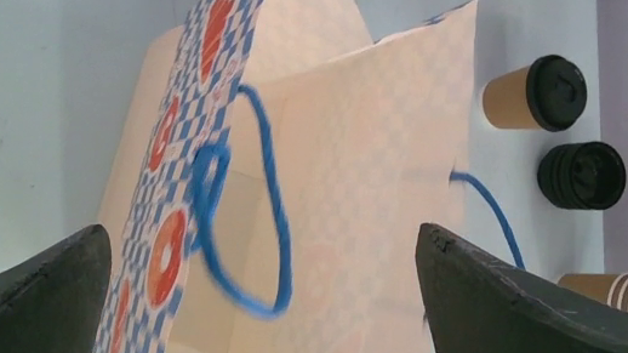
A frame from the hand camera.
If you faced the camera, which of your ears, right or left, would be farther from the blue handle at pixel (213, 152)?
left
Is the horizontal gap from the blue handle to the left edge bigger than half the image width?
no
